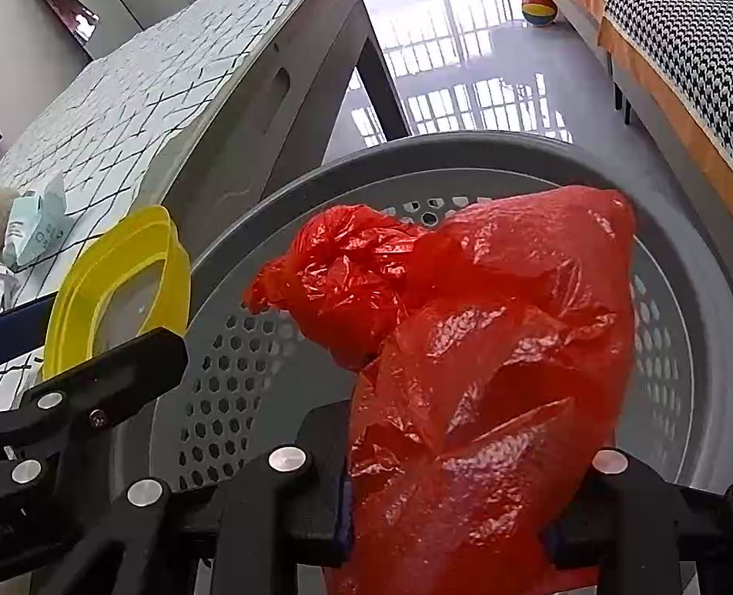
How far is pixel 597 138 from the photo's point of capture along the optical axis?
1223mm

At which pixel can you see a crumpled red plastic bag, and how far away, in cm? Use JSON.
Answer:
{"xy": [484, 377], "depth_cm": 7.8}

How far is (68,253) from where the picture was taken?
274mm

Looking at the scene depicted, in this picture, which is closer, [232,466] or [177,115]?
[232,466]

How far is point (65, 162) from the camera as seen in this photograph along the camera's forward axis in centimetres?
43.5

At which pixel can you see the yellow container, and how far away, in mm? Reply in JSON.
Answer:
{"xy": [118, 292], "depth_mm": 171}

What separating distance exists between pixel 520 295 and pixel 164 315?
0.103m

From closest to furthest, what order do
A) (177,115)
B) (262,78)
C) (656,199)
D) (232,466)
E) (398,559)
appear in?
(398,559), (656,199), (232,466), (177,115), (262,78)

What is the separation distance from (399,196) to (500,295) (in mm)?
182

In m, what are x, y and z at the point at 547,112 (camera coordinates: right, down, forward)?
(0.579, -0.607, 1.386)

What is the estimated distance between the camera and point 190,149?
301 mm

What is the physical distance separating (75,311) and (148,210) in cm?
5.1

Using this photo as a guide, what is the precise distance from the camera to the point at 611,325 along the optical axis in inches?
3.16

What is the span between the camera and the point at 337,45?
64.0 cm

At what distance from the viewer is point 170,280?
14.0cm

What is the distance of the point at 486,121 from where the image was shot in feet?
4.817

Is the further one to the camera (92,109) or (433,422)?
(92,109)

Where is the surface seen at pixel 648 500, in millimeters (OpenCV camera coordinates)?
(44, 34, 62)

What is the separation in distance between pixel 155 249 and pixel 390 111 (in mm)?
925
